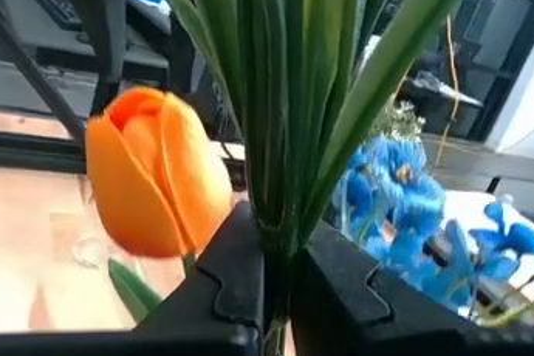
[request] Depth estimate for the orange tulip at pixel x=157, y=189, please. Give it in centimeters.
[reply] about 12.0 cm
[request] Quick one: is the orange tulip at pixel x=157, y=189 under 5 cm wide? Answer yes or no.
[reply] yes
